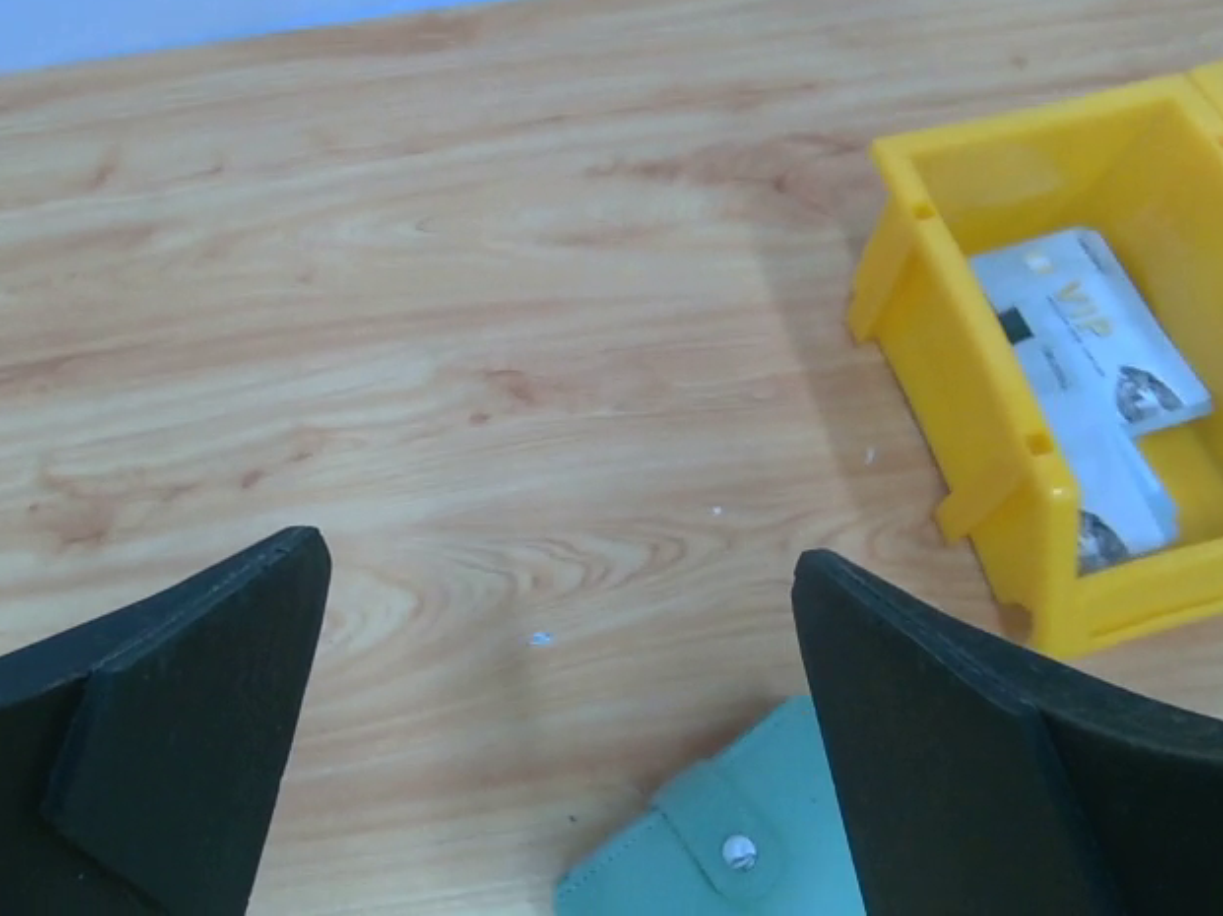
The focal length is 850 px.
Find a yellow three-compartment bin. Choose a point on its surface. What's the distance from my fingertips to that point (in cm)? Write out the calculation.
Where the fingertips would meet: pixel (544, 558), depth ≈ 14.9 cm
Yellow three-compartment bin: pixel (1151, 162), depth ≈ 31.3 cm
Forward = object depth − fingertip depth = 31.3 − 14.9 = 16.4 cm
Right of the fingertips ≈ 22.5 cm
Down from the fingertips ≈ -12.6 cm
Straight-line distance = √(forward² + right² + down²) = √(16.4² + 22.5² + (-12.6)²) = 30.6 cm
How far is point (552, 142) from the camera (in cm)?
41.2
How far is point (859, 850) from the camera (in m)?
0.117
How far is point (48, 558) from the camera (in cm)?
33.7
